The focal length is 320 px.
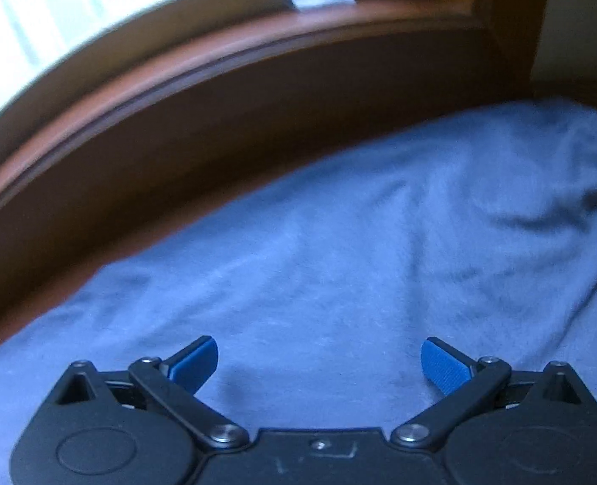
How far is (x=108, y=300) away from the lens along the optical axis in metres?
0.18

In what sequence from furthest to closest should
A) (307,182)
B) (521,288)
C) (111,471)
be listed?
1. (307,182)
2. (521,288)
3. (111,471)

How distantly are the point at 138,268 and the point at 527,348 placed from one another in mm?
231

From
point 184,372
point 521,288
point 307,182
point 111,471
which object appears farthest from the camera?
point 307,182

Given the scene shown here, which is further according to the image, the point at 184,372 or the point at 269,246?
the point at 269,246

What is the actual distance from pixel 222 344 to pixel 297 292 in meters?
0.05

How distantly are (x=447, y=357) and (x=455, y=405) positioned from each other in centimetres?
4.1

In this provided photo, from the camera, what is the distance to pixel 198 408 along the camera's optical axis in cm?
6.7

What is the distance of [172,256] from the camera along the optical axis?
0.19m

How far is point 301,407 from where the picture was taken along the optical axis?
12.8cm

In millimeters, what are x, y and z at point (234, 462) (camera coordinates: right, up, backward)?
(-13, -41, -48)

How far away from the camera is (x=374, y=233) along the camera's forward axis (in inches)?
6.96

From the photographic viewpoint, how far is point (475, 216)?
0.17 metres

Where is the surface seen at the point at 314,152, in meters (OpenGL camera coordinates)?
(0.011, 0.066, -0.227)

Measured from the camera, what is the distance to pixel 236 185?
0.22m

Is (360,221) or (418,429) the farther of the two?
(360,221)

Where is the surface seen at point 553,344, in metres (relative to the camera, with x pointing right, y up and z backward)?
(0.131, -0.049, -0.117)

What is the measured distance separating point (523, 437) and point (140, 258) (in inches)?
8.49

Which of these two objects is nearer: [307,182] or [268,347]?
[268,347]

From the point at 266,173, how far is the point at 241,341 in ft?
0.40

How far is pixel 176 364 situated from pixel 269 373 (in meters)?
0.06

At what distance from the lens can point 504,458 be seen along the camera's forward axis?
0.04 metres

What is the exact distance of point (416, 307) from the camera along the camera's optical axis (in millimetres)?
147
